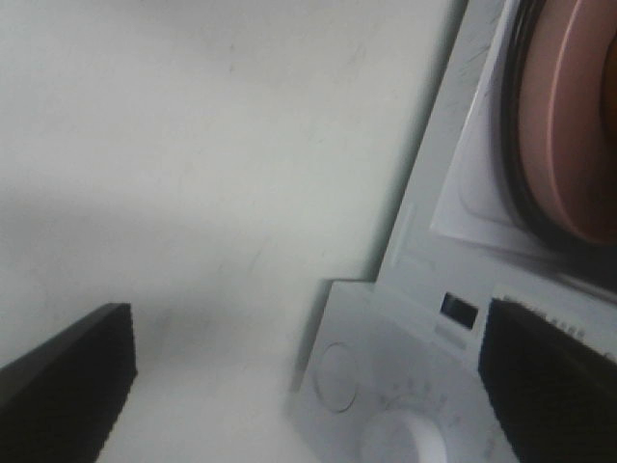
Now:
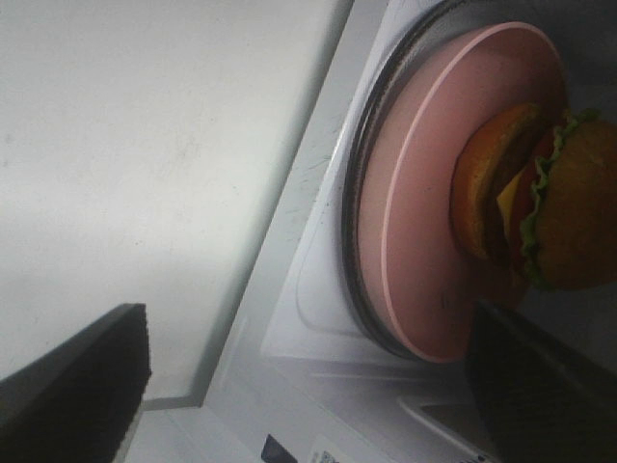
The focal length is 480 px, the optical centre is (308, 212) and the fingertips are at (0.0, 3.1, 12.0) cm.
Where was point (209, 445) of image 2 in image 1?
[390, 308]
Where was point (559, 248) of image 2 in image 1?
out of view
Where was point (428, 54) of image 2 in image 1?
out of view
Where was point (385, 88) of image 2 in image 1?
out of view
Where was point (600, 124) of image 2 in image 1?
out of view
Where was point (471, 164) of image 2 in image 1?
out of view
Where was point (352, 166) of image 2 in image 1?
[511, 53]
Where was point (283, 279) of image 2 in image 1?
[449, 163]
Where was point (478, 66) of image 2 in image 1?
out of view
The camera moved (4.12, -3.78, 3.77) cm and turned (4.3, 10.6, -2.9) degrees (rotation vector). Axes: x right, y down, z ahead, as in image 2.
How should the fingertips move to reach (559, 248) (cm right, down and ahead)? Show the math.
In image 1: out of view, so can't triangulate
Estimated depth ≈ 26.8 cm
Right of the camera = (x - centre x) × depth / focal length = (559 - 308) × 26.8 / 480 = 14.0 cm
Down from the camera = (y - centre y) × depth / focal length = (248 - 212) × 26.8 / 480 = 2.0 cm
Offset = (right, down, depth) - fingertips = (14.0, 2.0, 26.8) - (0.0, 3.1, 12.0) = (14.0, -1.1, 14.8) cm
Would the fingertips close on that exact spot? no
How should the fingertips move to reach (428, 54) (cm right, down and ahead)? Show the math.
In image 1: out of view, so can't triangulate
Estimated depth ≈ 28.1 cm
Right of the camera = (x - centre x) × depth / focal length = (428 - 308) × 28.1 / 480 = 7.0 cm
Down from the camera = (y - centre y) × depth / focal length = (54 - 212) × 28.1 / 480 = -9.2 cm
Offset = (right, down, depth) - fingertips = (7.0, -9.2, 28.1) - (0.0, 3.1, 12.0) = (7.0, -12.3, 16.1) cm
Would the fingertips close on that exact spot? no
